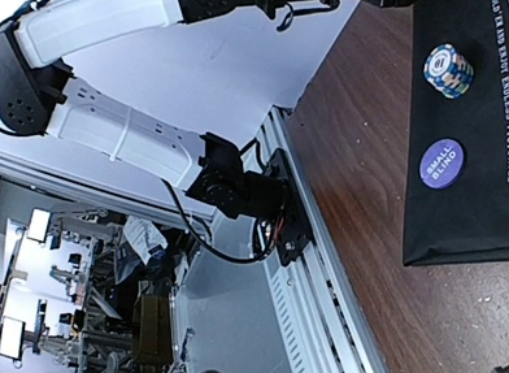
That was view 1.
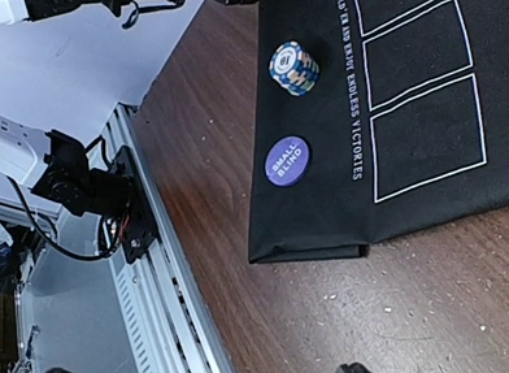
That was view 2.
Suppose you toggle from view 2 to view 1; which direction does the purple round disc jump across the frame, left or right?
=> right
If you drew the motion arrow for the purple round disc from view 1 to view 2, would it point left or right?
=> left
